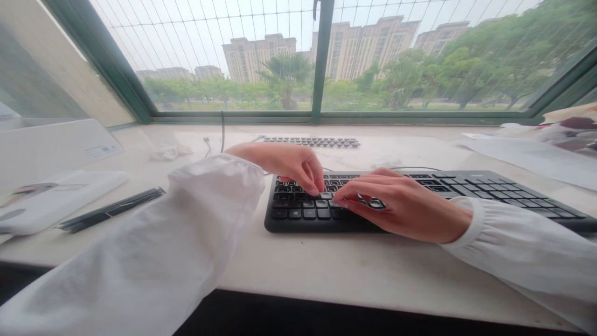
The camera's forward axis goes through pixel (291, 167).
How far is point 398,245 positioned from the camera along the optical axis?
16.5cm

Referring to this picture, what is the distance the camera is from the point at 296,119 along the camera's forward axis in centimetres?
72.9

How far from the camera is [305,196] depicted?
0.226 metres

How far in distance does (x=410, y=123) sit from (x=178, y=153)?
95.9 cm

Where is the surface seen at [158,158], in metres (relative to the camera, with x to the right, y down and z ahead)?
(-0.342, -0.030, 0.372)

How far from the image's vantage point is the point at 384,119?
2.309 feet

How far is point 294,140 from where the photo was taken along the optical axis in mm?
504

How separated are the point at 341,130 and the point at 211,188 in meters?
0.646

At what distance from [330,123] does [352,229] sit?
2.232ft

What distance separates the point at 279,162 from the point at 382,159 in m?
0.274

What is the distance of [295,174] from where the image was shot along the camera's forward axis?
0.637 ft

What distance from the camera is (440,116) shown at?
2.193 ft

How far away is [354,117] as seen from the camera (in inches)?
27.59

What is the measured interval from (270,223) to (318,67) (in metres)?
0.712

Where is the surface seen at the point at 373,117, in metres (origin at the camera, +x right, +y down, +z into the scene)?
(0.405, -0.322, 0.702)

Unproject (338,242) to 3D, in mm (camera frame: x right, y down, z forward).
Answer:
(55, 116, 169)

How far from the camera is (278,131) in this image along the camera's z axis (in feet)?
2.177

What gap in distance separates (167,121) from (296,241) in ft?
3.679
